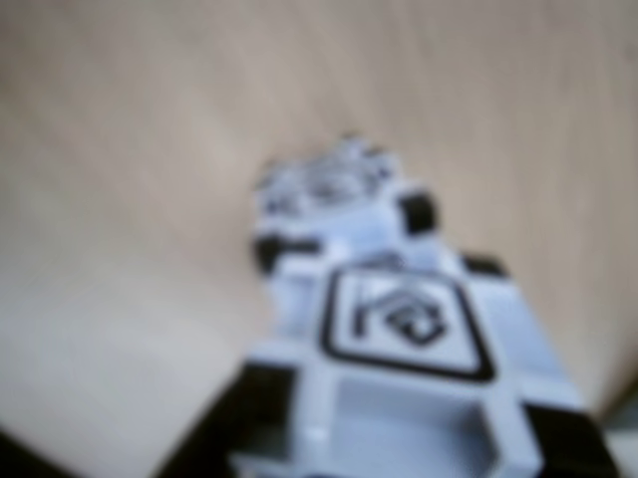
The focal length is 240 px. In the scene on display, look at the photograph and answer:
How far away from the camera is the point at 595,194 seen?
0.506 feet

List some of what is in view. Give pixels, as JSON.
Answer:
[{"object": "top cube", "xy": [399, 388]}]

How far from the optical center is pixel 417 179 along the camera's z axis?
0.155 metres

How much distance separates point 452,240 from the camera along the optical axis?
0.559 ft

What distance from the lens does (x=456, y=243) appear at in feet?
0.562

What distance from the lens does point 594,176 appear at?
150 millimetres
